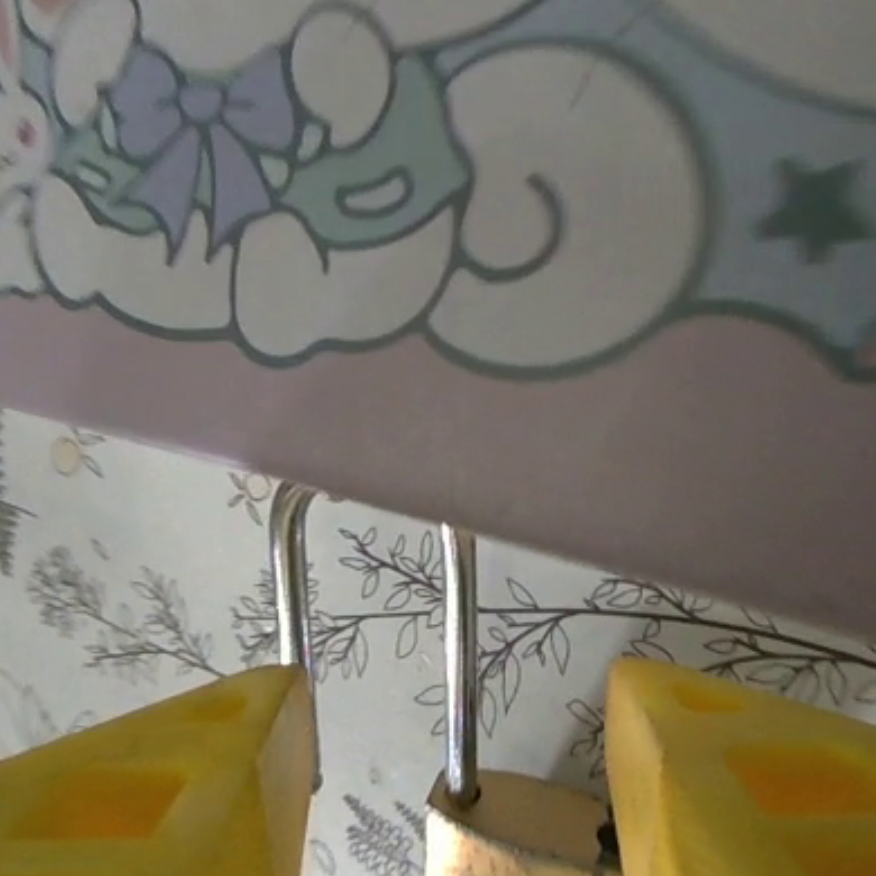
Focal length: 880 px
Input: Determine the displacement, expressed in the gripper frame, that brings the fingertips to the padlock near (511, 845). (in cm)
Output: right 0.7 cm, down 3.2 cm, forward 0.7 cm
